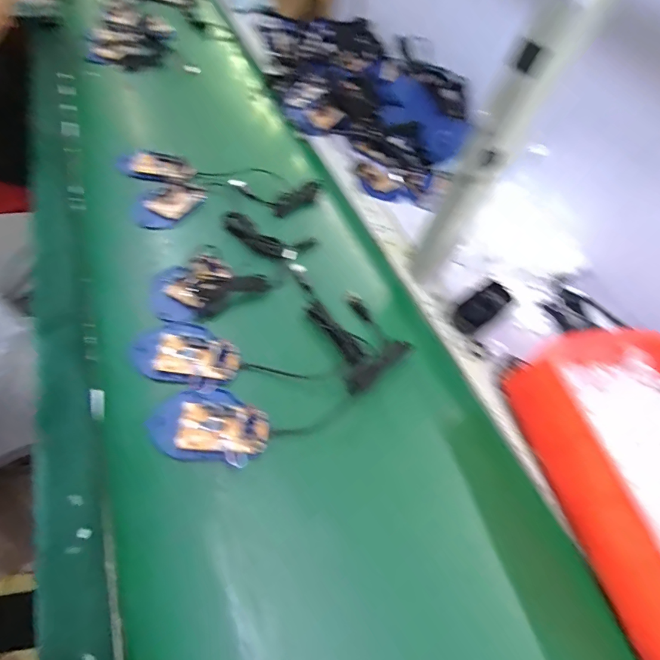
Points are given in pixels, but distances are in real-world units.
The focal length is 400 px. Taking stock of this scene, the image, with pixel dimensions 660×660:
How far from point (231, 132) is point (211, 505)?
3.346 ft

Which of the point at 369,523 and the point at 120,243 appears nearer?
the point at 369,523

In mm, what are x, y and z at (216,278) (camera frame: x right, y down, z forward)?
(-139, -64, 486)

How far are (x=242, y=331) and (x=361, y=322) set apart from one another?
0.483 feet

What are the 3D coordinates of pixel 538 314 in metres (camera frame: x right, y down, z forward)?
(0.294, -0.023, 0.581)

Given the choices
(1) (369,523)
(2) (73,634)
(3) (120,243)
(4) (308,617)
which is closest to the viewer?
(2) (73,634)

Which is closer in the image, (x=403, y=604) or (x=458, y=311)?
(x=403, y=604)

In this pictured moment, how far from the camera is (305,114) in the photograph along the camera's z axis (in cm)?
73.9

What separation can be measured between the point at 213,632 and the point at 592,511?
1.146ft

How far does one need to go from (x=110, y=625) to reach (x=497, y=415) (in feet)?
1.345

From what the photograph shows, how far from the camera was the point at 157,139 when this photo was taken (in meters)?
0.969

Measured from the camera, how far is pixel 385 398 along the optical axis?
0.452 meters

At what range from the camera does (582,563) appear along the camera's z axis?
38.9 centimetres

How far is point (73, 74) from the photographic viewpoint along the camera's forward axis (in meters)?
0.706

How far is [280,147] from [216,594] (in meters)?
1.176

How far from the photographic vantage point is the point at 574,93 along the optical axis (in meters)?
0.578

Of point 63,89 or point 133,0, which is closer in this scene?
point 63,89

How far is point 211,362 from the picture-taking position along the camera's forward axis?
0.430 meters

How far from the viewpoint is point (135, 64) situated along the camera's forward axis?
80.5 centimetres

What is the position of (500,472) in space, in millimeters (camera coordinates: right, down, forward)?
(174, 144, 429)

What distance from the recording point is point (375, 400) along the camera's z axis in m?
0.451

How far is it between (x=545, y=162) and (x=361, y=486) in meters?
0.579

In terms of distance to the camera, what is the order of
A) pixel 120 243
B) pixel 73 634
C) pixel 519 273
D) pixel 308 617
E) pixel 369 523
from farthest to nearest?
pixel 519 273 → pixel 120 243 → pixel 369 523 → pixel 308 617 → pixel 73 634
